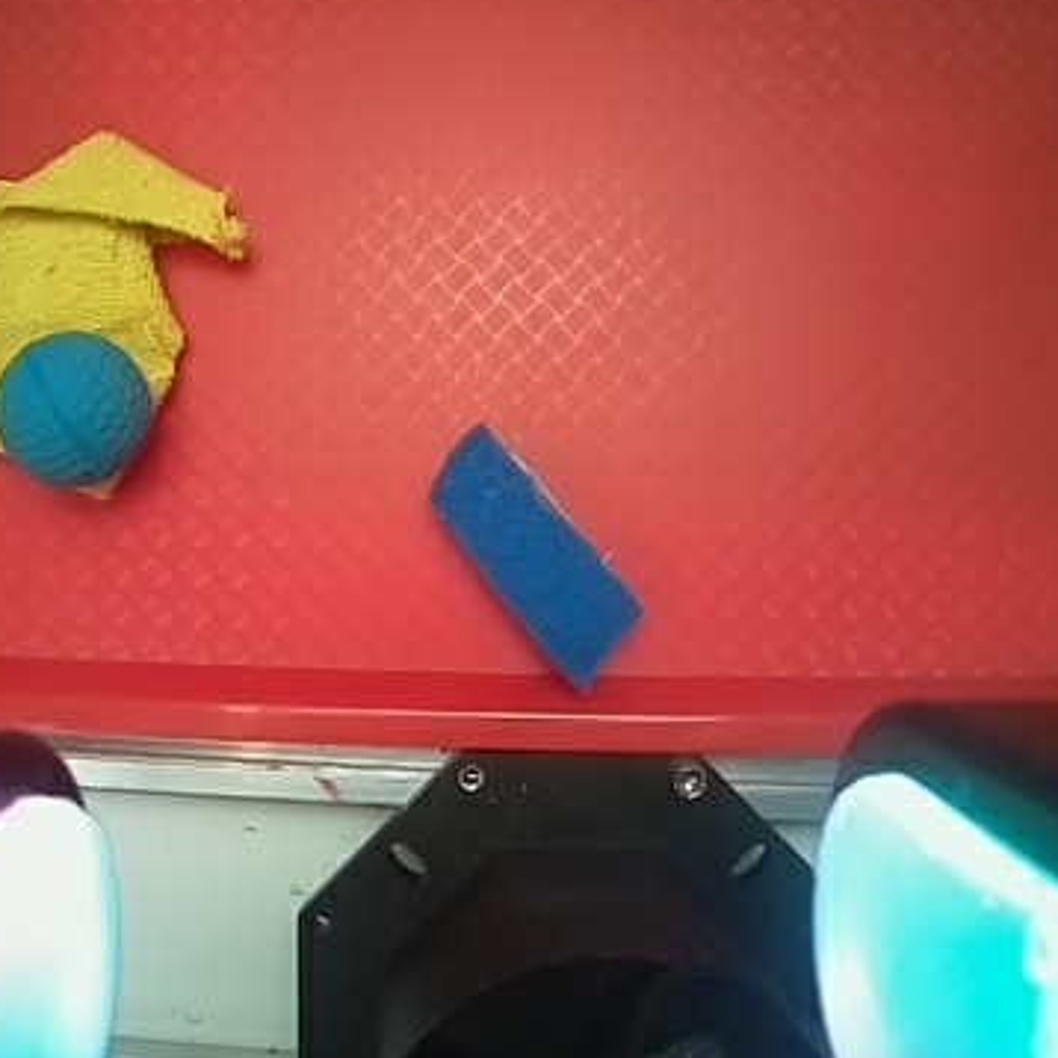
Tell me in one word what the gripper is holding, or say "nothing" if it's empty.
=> Nothing
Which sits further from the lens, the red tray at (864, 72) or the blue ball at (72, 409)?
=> the red tray
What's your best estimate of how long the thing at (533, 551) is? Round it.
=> 7 cm
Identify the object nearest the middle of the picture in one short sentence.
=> It is a blue rectangular block that looks like a piece of sponge or foam.
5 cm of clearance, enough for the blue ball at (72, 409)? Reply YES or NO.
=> YES
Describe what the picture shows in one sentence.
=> A robot gripper is over the edge of a red textured tray that holds a blue spongy block and, at the left, a blue ball resting on a crumpled piece of yellow material.
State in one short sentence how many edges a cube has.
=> A cube has 12 edges.
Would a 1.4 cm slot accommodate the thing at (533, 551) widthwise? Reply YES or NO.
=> NO
